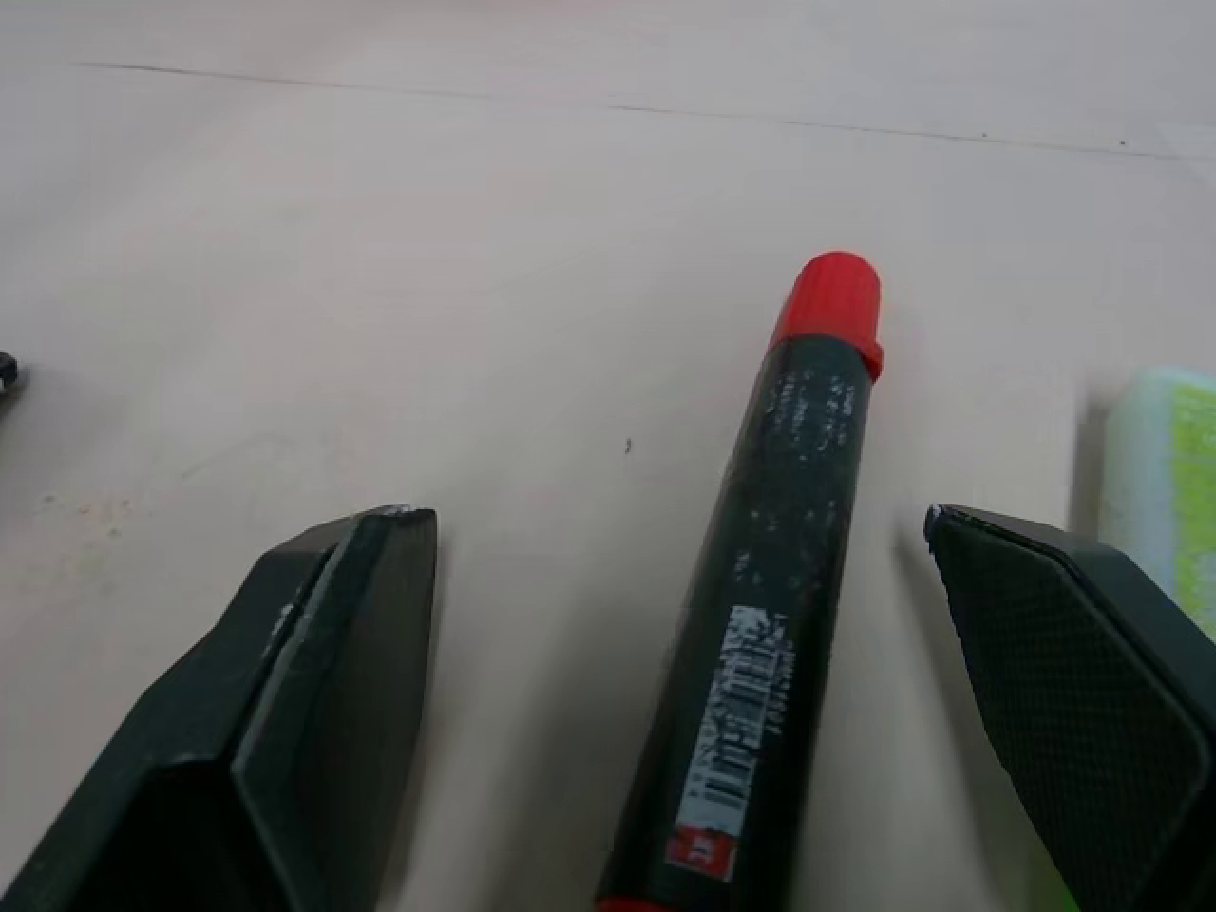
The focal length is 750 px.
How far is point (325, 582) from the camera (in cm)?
6.9
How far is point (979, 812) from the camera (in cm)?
8.9
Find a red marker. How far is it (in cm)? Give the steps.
Position in the image: (779, 569)
Opposite edges: (694, 573), (835, 616)
Size in the image = √((835 − 694)² + (616 − 573)²) = 147 px
Actual size ≈ 1.7 cm
Distance = focal length × actual size / size in the image = 750 × 1.7 / 147 = 8.7 cm
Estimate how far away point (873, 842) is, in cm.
8.7
